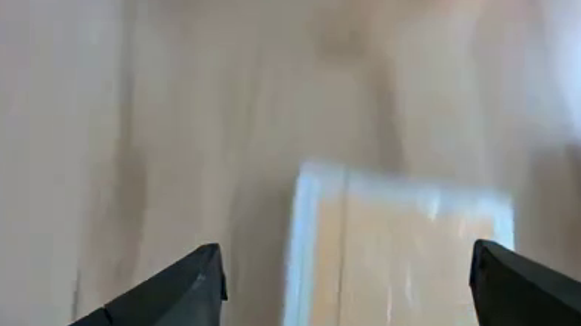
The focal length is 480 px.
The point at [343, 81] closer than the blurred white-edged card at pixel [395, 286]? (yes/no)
No.
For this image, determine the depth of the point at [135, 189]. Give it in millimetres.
189 mm.
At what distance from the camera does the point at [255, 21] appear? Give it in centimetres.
22.9 cm.
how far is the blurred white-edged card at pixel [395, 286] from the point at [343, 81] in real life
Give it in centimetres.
9.9 cm.
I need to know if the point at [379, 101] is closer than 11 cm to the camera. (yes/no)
No.
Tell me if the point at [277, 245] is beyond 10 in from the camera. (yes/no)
No.
